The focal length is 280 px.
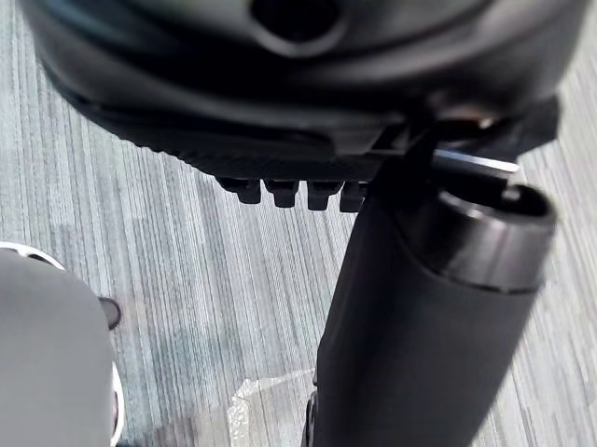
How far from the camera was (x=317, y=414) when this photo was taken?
0.08 m

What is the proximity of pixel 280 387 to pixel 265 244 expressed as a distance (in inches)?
11.62

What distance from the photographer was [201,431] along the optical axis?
516 millimetres

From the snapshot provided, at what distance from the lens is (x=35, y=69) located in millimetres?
513

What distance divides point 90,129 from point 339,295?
0.67 m

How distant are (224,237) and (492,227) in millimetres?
566

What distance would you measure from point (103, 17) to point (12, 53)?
74.0 centimetres

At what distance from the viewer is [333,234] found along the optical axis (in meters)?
0.65

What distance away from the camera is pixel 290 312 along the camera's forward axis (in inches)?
23.24

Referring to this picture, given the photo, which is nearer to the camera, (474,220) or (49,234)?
(474,220)

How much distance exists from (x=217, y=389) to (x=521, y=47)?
0.62 m

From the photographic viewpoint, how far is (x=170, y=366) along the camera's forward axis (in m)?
0.52

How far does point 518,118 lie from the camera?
0.202 feet

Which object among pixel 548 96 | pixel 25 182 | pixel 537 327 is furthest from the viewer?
pixel 537 327

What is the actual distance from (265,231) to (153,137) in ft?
1.75

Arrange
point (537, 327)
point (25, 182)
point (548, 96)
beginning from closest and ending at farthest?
point (548, 96) → point (25, 182) → point (537, 327)

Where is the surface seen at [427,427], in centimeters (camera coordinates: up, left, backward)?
(-4.4, -2.7, -6.4)

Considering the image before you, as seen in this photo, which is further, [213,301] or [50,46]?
[213,301]

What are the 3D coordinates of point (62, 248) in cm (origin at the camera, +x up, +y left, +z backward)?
(-2.0, 44.4, -49.7)

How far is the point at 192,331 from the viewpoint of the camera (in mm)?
533

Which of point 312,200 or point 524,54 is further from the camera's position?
point 312,200

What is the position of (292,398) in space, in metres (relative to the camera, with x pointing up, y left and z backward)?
(-0.331, 0.035, -0.570)

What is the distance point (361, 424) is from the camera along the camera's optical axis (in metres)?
0.07
